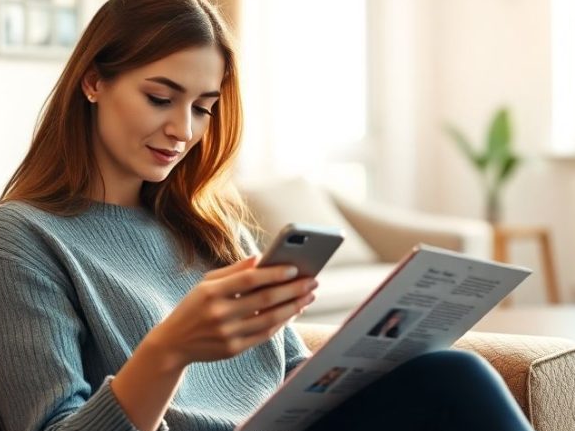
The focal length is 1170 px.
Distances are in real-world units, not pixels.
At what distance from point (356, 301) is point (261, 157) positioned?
189cm

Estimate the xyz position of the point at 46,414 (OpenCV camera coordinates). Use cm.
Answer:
(-25, 21, 121)

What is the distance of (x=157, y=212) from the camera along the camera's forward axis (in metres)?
1.58

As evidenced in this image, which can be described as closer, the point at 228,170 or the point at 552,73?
the point at 228,170

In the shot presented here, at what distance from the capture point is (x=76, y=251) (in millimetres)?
1371

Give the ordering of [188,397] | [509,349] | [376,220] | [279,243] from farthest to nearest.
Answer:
[376,220], [509,349], [188,397], [279,243]

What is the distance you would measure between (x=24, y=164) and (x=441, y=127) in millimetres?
4184

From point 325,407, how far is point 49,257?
354 millimetres

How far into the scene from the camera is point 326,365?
118cm

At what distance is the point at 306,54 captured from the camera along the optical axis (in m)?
5.49

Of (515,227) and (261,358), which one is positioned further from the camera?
(515,227)

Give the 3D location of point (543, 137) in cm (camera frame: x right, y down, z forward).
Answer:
(113, -34, 521)

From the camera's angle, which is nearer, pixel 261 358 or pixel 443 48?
pixel 261 358

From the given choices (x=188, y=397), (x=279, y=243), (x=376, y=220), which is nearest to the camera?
(x=279, y=243)

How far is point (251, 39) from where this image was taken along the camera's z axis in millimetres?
5308

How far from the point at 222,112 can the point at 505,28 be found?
386cm

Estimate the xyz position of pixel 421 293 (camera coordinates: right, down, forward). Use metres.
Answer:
(0.13, 0.08, 1.17)

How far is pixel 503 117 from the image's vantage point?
16.5 feet

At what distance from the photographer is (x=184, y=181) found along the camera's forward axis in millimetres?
1638

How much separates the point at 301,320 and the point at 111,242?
1953 mm

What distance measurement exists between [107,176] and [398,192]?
4.01m

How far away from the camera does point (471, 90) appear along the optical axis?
5398 mm

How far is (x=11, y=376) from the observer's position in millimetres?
1245
